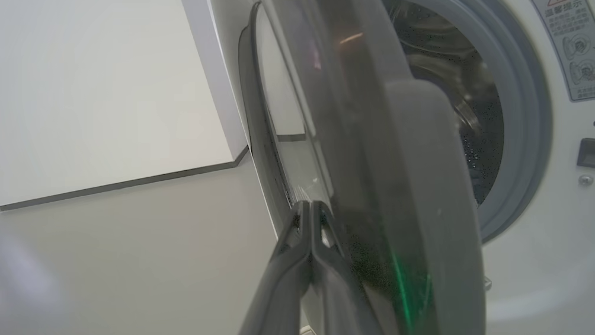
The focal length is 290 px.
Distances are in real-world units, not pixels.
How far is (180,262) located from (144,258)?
199mm

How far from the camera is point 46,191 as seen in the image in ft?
6.559

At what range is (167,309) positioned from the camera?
2.877 feet

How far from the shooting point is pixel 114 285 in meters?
1.062

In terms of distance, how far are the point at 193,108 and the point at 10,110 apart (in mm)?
1170

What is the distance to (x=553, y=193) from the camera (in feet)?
0.816

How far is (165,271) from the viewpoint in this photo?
1.069 m

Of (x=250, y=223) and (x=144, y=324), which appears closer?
(x=144, y=324)

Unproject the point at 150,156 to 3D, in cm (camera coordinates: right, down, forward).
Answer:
(-93.0, -7.1, 184.7)

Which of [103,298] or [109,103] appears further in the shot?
[109,103]

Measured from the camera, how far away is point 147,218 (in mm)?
1556

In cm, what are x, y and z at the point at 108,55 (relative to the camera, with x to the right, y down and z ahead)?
(-104.1, -61.7, 163.1)

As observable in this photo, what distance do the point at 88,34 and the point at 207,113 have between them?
29.06 inches

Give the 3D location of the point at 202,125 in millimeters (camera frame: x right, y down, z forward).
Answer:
(-571, -248, 1762)

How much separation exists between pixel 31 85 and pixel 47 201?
0.852 meters

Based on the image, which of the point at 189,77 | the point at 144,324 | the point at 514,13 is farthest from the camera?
the point at 189,77

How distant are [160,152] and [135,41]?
630mm

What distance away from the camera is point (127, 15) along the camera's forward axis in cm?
155.4

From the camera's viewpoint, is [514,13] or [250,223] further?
[250,223]

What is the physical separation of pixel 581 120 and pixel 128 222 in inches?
70.31

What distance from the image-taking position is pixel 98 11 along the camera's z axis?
155.1 cm

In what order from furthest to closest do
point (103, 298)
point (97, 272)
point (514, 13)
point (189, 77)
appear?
point (189, 77) > point (97, 272) > point (103, 298) > point (514, 13)

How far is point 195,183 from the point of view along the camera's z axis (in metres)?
1.831
